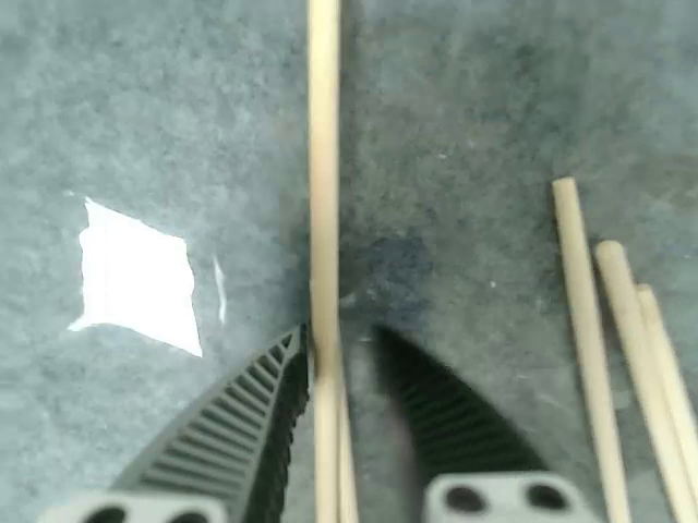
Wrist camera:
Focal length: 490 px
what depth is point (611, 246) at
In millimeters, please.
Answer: About 119 mm.
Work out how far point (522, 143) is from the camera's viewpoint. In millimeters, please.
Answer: Point (522, 143) sits about 112 mm away.
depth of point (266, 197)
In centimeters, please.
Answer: It's about 11.7 cm away.
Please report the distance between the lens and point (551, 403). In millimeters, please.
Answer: 141 mm or so.
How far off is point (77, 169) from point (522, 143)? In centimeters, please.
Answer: That's roughly 10.2 cm.
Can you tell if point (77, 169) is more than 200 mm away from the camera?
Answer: no
